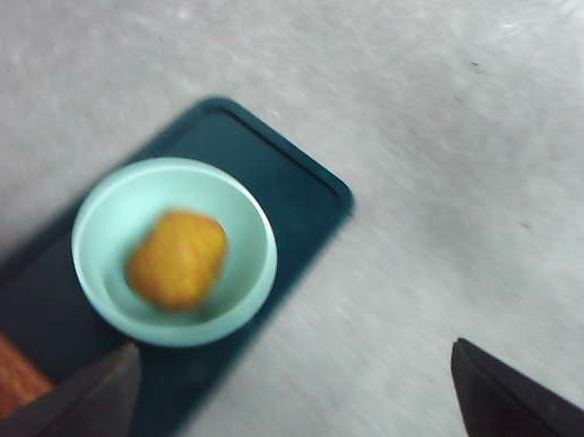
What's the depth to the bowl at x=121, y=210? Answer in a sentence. The z-distance from the camera to the bowl at x=121, y=210 is 0.349 m.
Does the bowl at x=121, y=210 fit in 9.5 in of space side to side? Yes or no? yes
